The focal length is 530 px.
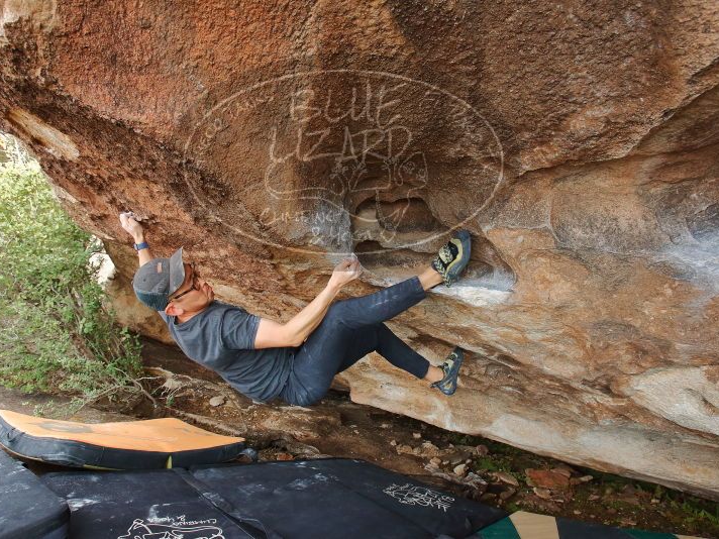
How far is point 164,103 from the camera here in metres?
2.06

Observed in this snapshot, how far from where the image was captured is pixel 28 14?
1908mm

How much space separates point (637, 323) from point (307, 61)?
5.76 feet

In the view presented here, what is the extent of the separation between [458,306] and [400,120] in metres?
1.10

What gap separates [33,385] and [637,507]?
4.86m

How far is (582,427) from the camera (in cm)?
334

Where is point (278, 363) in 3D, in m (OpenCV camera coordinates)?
(-0.42, 0.49, 2.71)

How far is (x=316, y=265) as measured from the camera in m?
2.88

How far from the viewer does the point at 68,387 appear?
14.3ft

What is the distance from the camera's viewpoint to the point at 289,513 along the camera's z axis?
2479 millimetres

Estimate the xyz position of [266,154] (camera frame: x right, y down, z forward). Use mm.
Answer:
(-402, -493, 2249)

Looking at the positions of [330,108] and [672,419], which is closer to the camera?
[330,108]

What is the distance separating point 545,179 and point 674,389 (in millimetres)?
1140

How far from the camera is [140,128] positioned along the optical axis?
7.04ft

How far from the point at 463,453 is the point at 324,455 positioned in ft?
3.56

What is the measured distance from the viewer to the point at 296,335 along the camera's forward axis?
236cm

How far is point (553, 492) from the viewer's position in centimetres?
377

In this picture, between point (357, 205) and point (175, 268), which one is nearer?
point (175, 268)

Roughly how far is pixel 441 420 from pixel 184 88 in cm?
289

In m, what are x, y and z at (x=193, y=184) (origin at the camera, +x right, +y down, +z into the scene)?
(-0.78, -0.40, 2.44)

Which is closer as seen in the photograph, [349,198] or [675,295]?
[675,295]
